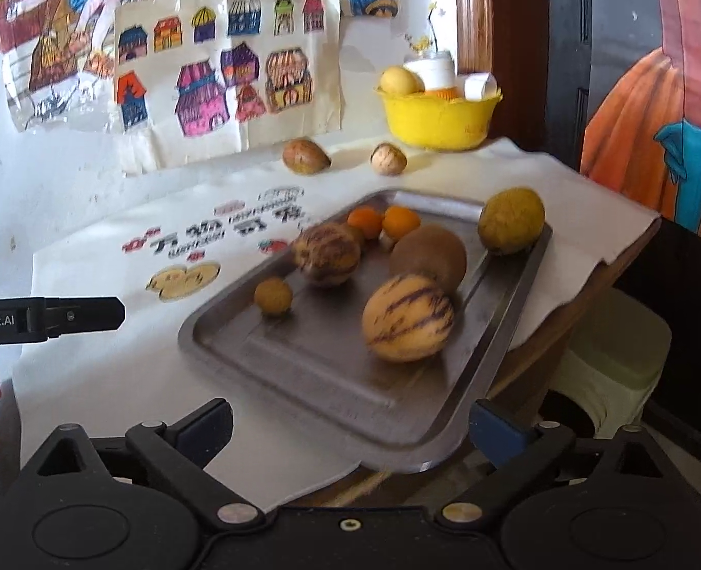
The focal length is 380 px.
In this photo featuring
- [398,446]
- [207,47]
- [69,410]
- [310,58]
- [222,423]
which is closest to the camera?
[222,423]

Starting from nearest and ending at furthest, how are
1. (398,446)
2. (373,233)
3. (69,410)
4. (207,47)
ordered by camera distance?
(398,446) < (69,410) < (373,233) < (207,47)

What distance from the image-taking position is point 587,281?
27.4cm

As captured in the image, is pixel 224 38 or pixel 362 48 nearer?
pixel 224 38

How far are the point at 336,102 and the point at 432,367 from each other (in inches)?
20.72

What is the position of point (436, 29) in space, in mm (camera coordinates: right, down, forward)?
(156, -471, 581)

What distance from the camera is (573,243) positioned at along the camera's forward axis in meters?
0.314

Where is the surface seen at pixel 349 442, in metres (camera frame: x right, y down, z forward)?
(0.000, 0.073, 0.170)

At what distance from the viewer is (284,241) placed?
0.358m

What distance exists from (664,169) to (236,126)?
0.780 metres

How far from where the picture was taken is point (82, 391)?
210 mm

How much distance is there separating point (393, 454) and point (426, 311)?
74 mm

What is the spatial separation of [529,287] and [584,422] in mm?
533

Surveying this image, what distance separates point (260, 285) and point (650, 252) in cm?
76.4

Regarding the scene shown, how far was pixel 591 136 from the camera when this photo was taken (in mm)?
652

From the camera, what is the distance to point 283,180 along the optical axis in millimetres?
504

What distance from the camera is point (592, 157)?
672mm

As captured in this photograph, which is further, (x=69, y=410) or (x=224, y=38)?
(x=224, y=38)

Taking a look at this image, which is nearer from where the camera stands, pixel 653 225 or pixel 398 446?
pixel 398 446

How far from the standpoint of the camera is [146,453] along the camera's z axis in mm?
68

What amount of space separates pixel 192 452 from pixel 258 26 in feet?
1.886

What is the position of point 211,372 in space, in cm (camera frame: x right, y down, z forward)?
(-8.5, 5.3, 22.1)

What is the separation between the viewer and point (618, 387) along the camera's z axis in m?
0.510
